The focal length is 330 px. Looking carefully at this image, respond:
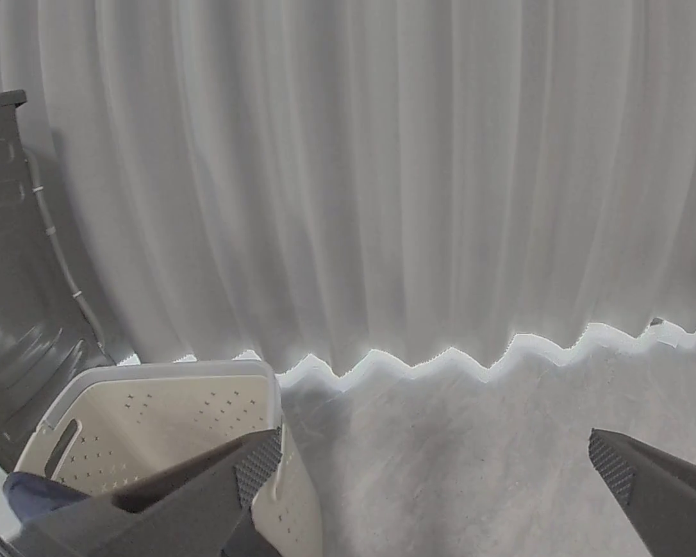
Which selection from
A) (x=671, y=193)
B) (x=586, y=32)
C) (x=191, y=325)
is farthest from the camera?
(x=191, y=325)

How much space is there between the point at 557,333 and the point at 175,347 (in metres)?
1.132

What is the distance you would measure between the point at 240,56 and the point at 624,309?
1.123 metres

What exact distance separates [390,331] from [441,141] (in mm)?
473

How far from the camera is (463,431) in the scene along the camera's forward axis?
684mm

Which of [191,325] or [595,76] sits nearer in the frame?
[595,76]

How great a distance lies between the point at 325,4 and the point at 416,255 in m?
0.523

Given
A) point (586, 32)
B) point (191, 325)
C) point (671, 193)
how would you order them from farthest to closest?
point (191, 325), point (671, 193), point (586, 32)

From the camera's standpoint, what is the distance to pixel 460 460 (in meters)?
0.622

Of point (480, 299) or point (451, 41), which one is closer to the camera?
point (451, 41)

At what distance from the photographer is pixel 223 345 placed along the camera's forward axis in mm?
976

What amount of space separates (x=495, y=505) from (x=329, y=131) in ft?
2.546

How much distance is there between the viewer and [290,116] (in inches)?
22.90

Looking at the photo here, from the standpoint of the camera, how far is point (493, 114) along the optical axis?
0.543 m

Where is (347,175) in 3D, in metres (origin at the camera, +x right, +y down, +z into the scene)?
(-0.005, -0.205, 0.655)

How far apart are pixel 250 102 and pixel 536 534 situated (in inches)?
38.79

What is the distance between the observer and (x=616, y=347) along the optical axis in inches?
30.45

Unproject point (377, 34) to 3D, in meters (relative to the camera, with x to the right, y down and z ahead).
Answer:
(0.035, -0.442, 0.523)

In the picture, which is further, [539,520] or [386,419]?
[386,419]

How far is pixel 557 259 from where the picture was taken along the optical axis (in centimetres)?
68.8

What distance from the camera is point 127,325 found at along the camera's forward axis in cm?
92.3

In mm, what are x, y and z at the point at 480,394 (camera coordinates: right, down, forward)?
(320, 295, 766)

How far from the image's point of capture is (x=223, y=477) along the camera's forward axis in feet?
0.276
